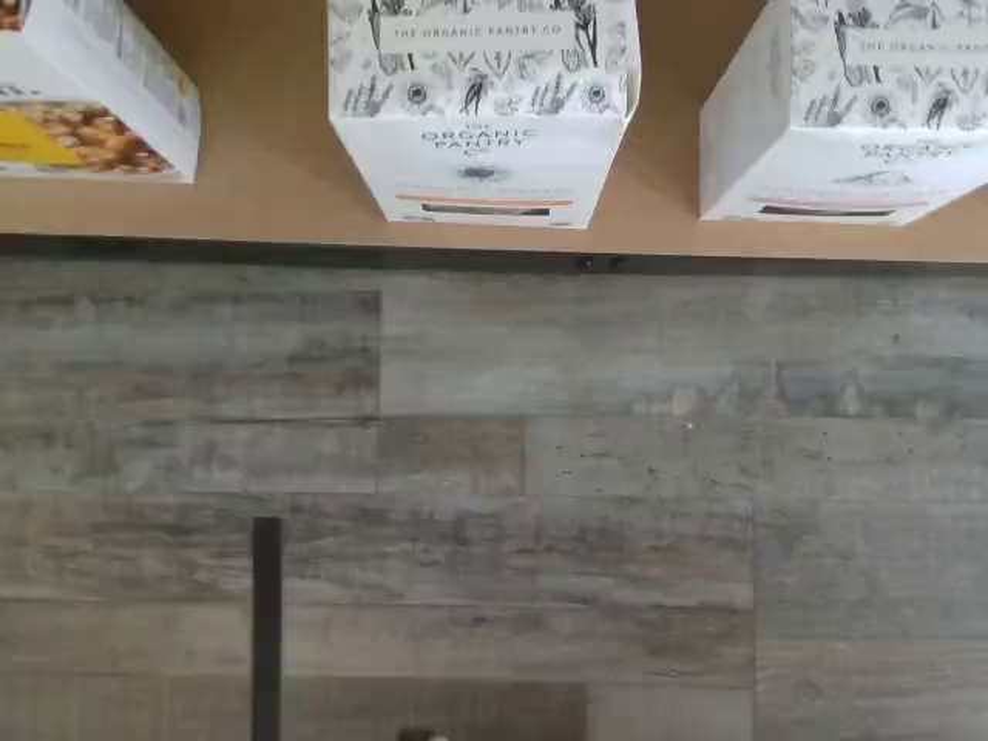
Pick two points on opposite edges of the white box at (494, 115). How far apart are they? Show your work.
Actual span: about 12.1 cm
Edges: (329, 115), (632, 115)
Span in pixels = 632 - 329 = 303 px
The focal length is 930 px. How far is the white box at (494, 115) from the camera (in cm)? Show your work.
Depth = focal length * actual span / span in pixels = 930 * 12.1 / 303 = 37.1 cm
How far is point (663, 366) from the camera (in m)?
0.622
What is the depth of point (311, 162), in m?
0.556
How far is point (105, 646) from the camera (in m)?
0.614
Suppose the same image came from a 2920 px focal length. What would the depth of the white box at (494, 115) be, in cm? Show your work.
Depth = focal length * actual span / span in pixels = 2920 * 12.1 / 303 = 116.6 cm
